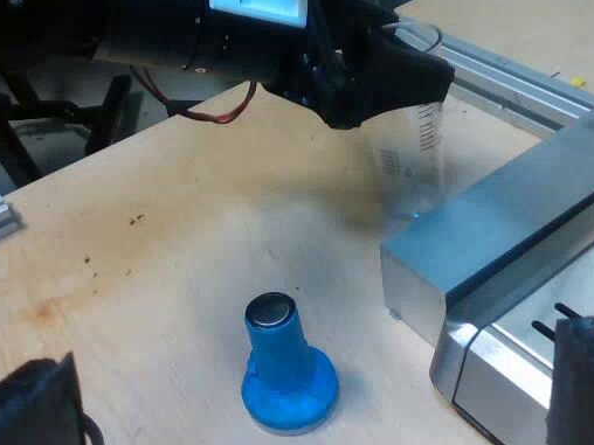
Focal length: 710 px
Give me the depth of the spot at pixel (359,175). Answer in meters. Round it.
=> I'd estimate 0.51 m.
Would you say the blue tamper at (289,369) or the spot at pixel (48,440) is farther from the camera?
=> The blue tamper at (289,369), I'd say.
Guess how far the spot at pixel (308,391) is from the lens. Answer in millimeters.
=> I'd estimate 362 mm.
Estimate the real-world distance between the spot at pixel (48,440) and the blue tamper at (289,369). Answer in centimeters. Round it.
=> ~26 cm
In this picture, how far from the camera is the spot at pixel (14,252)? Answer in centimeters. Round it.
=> The spot at pixel (14,252) sits about 50 cm away.
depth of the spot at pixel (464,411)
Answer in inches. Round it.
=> Estimated at 14 in.
